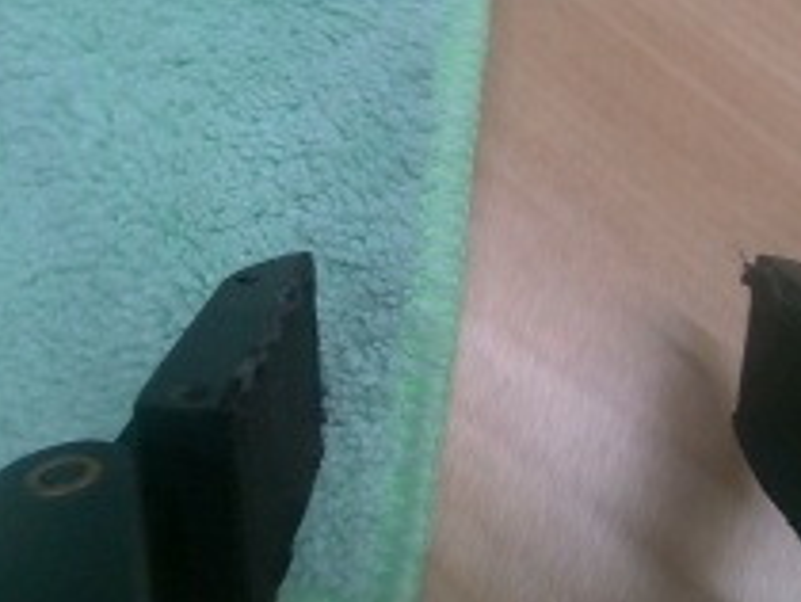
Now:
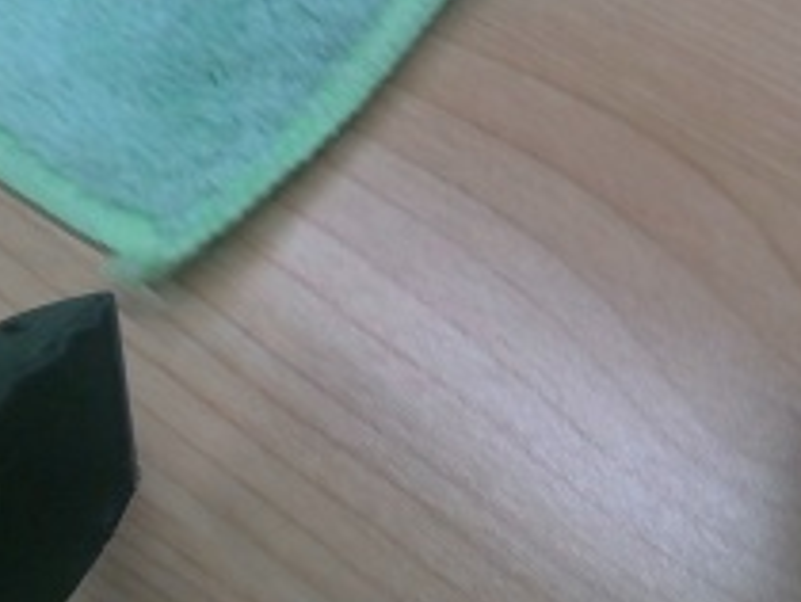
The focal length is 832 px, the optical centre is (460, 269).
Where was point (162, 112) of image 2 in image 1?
hidden
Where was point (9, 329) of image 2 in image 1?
on the gripper
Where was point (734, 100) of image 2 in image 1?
out of view
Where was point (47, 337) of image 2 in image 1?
on the gripper
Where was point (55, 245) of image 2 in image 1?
out of view
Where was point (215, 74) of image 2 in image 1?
hidden
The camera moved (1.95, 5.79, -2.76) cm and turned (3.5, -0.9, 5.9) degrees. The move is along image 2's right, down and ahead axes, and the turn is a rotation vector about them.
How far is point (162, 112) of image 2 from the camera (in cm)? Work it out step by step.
In image 1: hidden, so can't triangulate
Depth by eye ≈ 13.2 cm
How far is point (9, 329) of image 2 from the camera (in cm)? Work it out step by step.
In image 1: it moves with the camera, so can't triangulate
Depth by eye ≈ 7.6 cm
